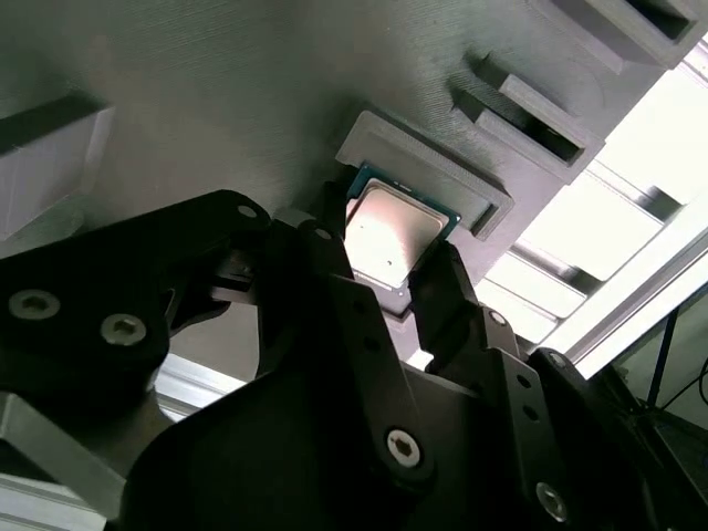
How much farther into the scene does the spot at (332, 76) lie than the spot at (406, 425) (mm)?
64 mm
How much farther into the scene does the spot at (249, 225) lie than the spot at (118, 298) (mm)?
35 mm
Is the spot at (235, 129) out past 230 mm from the camera? Return a boolean.
false
